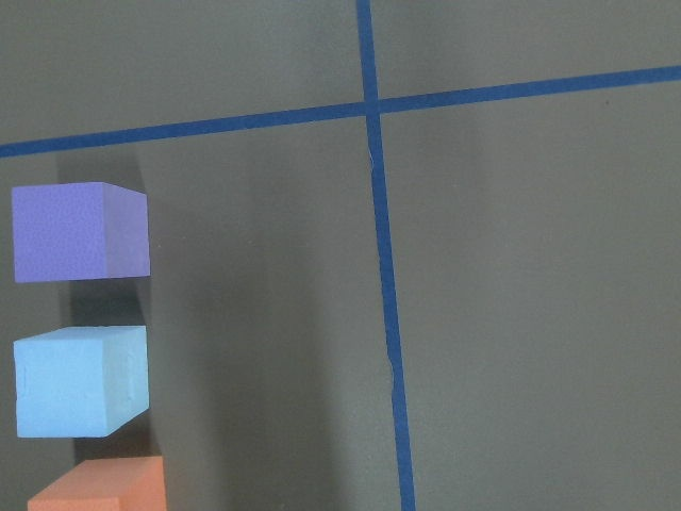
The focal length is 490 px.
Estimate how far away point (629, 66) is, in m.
0.342
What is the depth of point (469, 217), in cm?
35.0
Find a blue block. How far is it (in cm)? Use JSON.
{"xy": [81, 375], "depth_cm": 30.5}
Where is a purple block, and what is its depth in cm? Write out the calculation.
Pixel: (79, 231)
Edge pixels: (78, 184), (82, 279)
Span in the image = √((82 - 78)² + (279 - 184)²) = 95 px
True span ≈ 6.0 cm
Depth = focal length × true span / span in the image = 490 × 6.0 / 95 = 30.9 cm
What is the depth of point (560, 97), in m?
0.346
